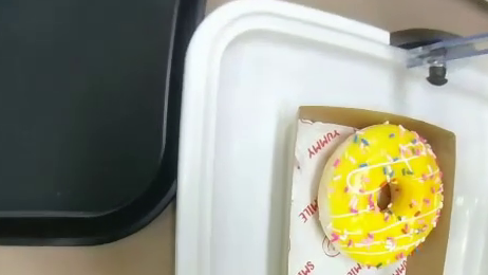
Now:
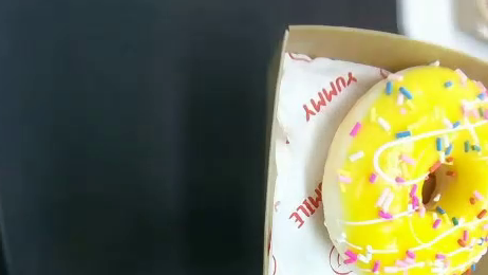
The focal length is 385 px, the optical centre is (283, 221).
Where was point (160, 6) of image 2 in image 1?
out of view
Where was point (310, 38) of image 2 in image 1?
moved
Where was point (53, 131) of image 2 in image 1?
out of view
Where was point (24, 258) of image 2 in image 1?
out of view
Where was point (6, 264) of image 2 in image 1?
out of view
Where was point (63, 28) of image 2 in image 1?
out of view
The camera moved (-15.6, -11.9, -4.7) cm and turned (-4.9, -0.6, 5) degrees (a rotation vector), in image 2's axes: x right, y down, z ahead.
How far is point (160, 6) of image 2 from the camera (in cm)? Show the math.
Match in image 1: out of view, so can't triangulate
Estimated depth ≈ 18.0 cm
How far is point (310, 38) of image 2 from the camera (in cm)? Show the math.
Match in image 1: it moved, so can't triangulate
Estimated depth ≈ 13.0 cm
